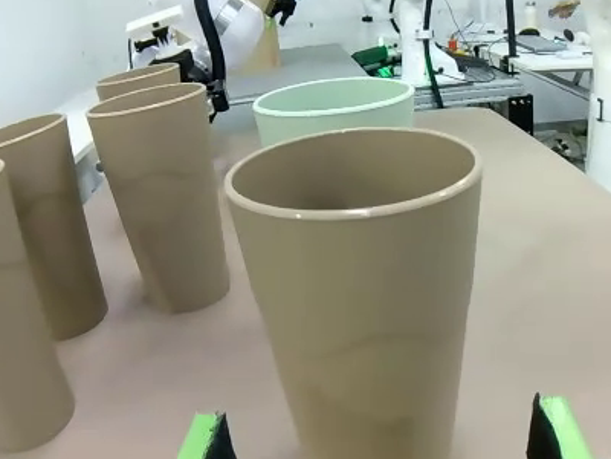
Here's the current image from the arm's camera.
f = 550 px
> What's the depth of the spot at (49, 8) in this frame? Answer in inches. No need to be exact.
Approximately 97 inches.
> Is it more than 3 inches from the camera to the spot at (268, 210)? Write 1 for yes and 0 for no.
1
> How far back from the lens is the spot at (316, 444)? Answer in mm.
211 millimeters.
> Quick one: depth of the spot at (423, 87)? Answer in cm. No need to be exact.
The depth is 184 centimeters.
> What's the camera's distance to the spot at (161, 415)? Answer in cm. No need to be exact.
I'd say 32 centimeters.
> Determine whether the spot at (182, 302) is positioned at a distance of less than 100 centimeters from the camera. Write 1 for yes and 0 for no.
1
